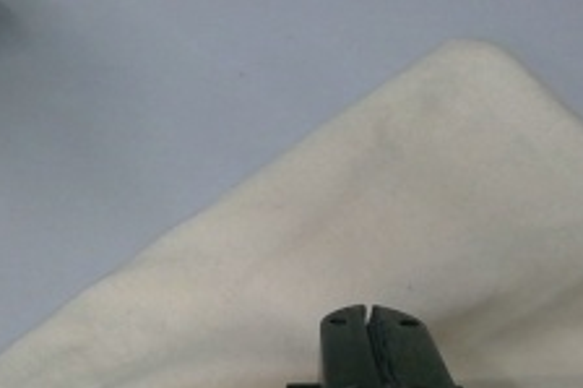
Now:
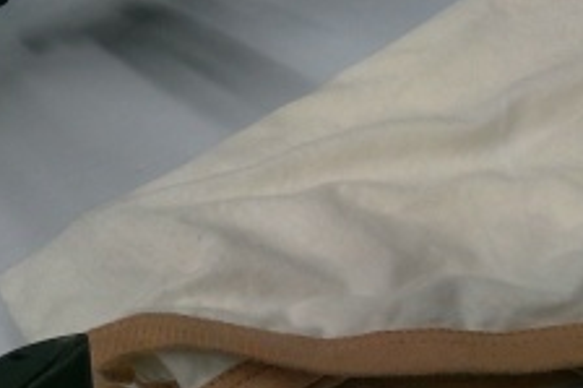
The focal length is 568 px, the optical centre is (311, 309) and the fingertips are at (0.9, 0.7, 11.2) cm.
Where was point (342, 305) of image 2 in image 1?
out of view
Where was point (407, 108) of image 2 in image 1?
[258, 305]
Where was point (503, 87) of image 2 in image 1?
[383, 286]
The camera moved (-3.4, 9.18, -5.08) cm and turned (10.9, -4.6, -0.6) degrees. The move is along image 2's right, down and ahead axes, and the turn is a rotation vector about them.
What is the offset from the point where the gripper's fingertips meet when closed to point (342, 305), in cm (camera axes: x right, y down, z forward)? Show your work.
Match in image 1: out of view, so can't triangulate
Depth by eye ≈ 13.3 cm
Right of the camera = (x - centre x) × depth / focal length = (342 - 311) × 13.3 / 568 = 0.7 cm
Down from the camera = (y - centre y) × depth / focal length = (305 - 309) × 13.3 / 568 = -0.1 cm
Offset = (right, down, depth) - fingertips = (0.7, -0.1, 13.3) - (0.9, 0.7, 11.2) = (-0.2, -0.8, 2.1) cm
If I closed now, would that point be between the fingertips? no
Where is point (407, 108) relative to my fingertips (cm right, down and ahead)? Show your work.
Match in image 1: (258, 305)
Lens distortion: small
Without the rotation = (258, 305) rotated by (-10.9, 4.6, 0.6) degrees = (303, 414)
Parallax in y = 414 - 108 = 306 px
Pixels from centre = 414 - 309 = 105 px
Depth = (focal length × move down - pixels from centre × move ahead) / parallax = (568 × 9.18 - 105 × (-5.08)) / 306 = (5214.24 - (-533.4)) / 306 = 5747.64 / 306 = 18.8 cm
Right of the camera = (x - centre x) × depth / focal length = (407 - 311) × 18.8 / 568 = 3.2 cm
Down from the camera = (y - centre y) × depth / focal length = (108 - 309) × 18.8 / 568 = -6.7 cm
Offset = (right, down, depth) - fingertips = (3.2, -6.7, 18.8) - (0.9, 0.7, 11.2) = (2.3, -7.4, 7.6) cm
If I closed now, would that point be between the fingertips? no
